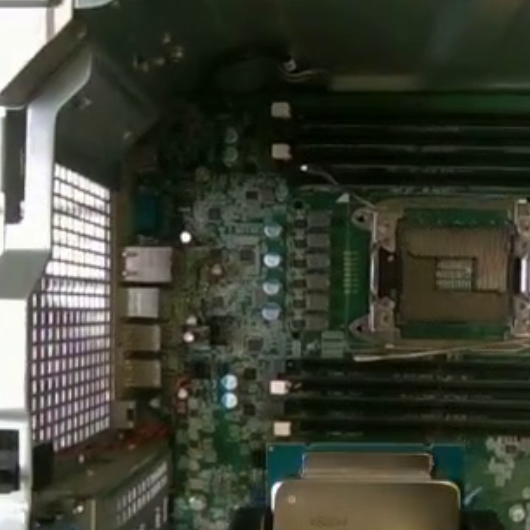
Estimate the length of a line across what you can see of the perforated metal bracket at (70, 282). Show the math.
Actual size: about 10.9 cm
Edges: (70, 172), (70, 445)
Size in the image = 445 - 172 = 273 px
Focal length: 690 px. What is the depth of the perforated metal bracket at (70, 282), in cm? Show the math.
Depth = focal length * actual size / size in the image = 690 * 10.9 / 273 = 27.5 cm
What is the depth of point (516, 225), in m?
0.342
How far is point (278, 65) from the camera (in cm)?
31.9
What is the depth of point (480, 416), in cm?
34.8
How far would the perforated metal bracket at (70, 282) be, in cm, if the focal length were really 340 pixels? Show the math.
Depth = focal length * actual size / size in the image = 340 * 10.9 / 273 = 13.6 cm
